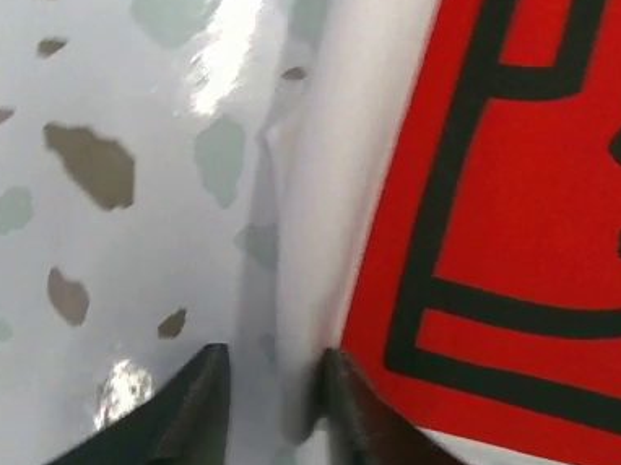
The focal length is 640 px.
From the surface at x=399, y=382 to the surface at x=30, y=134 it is 10.2 cm.
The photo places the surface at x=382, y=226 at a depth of 14.4 cm.
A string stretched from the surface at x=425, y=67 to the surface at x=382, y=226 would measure 3.6 cm.
